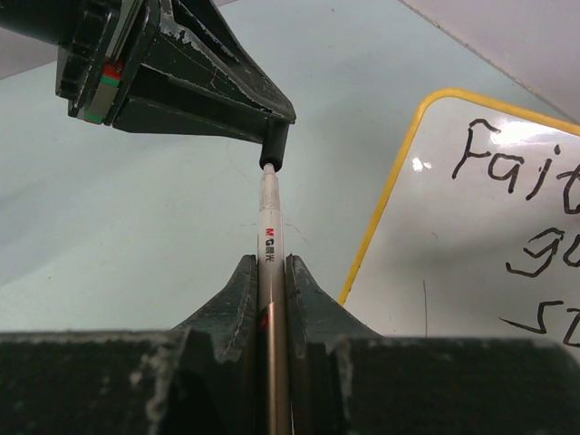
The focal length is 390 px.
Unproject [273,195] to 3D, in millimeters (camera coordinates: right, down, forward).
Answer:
(-7, -9, 163)

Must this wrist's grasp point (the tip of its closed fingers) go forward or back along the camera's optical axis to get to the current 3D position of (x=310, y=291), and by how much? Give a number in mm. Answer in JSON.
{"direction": "back", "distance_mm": 45}

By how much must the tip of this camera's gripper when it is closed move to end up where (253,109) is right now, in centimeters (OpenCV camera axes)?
(-1.2, -7.0, 3.8)

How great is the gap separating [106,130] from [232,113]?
1.032 ft

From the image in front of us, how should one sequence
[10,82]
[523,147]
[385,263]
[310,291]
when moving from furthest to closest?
[10,82] → [385,263] → [523,147] → [310,291]

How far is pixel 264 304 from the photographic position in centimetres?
11.3

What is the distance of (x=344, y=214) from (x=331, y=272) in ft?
0.227

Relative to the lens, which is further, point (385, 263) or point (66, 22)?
point (385, 263)

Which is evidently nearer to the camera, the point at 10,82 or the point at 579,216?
the point at 579,216

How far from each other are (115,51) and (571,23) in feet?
1.724

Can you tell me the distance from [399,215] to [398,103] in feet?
0.923

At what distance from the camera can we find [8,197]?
14.95 inches

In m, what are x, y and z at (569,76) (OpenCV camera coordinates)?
(0.343, -0.173, 0.488)

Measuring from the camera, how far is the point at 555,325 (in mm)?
269

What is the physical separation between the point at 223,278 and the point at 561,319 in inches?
10.30

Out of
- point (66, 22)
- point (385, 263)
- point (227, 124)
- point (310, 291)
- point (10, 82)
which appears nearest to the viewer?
point (310, 291)

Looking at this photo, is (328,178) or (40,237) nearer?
(40,237)

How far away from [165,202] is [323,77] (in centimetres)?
27.5

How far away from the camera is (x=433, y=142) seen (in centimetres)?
26.1

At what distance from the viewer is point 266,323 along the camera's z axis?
10.8 cm

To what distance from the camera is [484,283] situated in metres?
0.274

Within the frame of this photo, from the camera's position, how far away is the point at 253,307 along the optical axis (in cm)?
9.8

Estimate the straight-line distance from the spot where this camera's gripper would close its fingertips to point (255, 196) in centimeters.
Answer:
26.7

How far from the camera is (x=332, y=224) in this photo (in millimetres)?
402

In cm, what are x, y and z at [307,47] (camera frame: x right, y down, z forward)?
(2.5, -24.2, 55.7)

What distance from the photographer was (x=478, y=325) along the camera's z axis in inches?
11.11

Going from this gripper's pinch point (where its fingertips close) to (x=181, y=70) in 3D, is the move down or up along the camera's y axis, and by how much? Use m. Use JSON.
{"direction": "up", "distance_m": 0.078}
